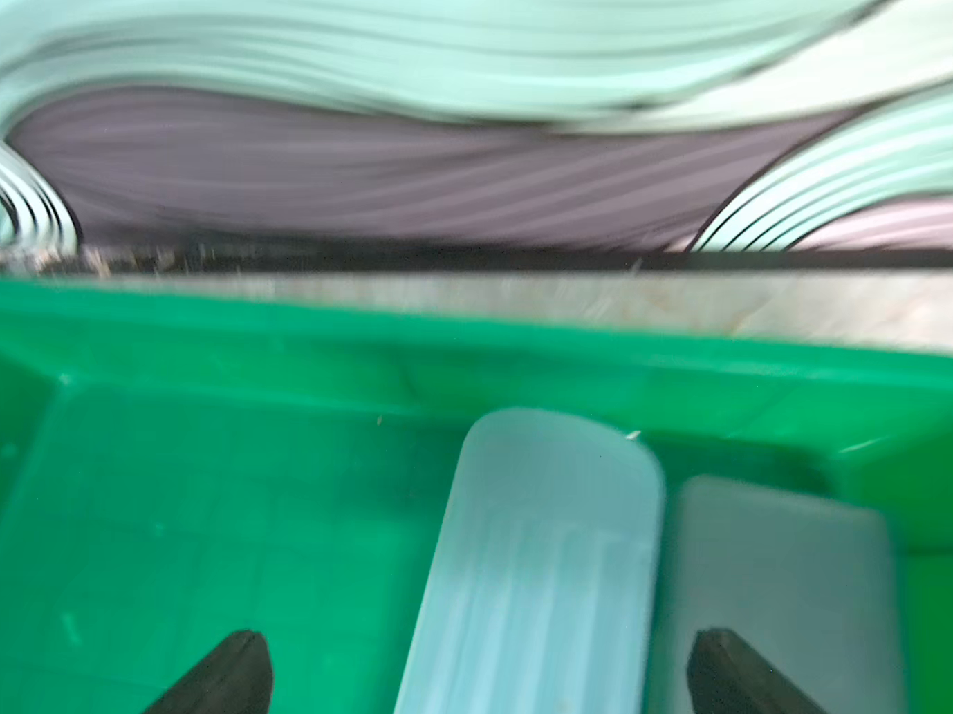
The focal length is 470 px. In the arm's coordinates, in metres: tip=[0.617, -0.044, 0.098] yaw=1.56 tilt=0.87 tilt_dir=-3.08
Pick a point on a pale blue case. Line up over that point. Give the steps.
Pale blue case: pixel (528, 598)
Going straight down, the gripper lands at: (498, 624)
Gap right in the image ≈ 0.011 m
Gap up in the image ≈ 0.007 m
Image right, in the arm's axes = (cos(yaw), sin(yaw)) = (cos(1.56), sin(1.56)) = (0.011, 1.000)
Image up, in the arm's axes = (-sin(yaw), cos(yaw)) = (-1.000, 0.011)
Move = gap right × image right + gap up × image up = 0.011 × (0.011, 1.000) + 0.007 × (-1.000, 0.011) = (-0.007, 0.011) m
Goal = tip + move = (0.617, -0.044) + (-0.007, 0.011) = (0.610, -0.033) m
Length of the move = √((-0.007)² + 0.011²) = 0.013 m
Already lined up (within 0.02 m)? 0.013 < 0.02, so yes
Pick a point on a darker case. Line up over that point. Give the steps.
Darker case: pixel (787, 578)
Going straight down, the gripper lands at: (498, 624)
Gap right in the image ≈ 0.099 m
Gap up in the image ≈ 0.013 m
Image right, in the arm's axes = (cos(yaw), sin(yaw)) = (cos(1.56), sin(1.56)) = (0.011, 1.000)
Image up, in the arm's axes = (-sin(yaw), cos(yaw)) = (-1.000, 0.011)
Move = gap right × image right + gap up × image up = 0.099 × (0.011, 1.000) + 0.013 × (-1.000, 0.011) = (-0.012, 0.099) m
Goal = tip + move = (0.617, -0.044) + (-0.012, 0.099) = (0.605, 0.055) m
Length of the move = √((-0.012)² + 0.099²) = 0.100 m
Already lined up (within 0.02 m)? 0.100 ≥ 0.02, so no
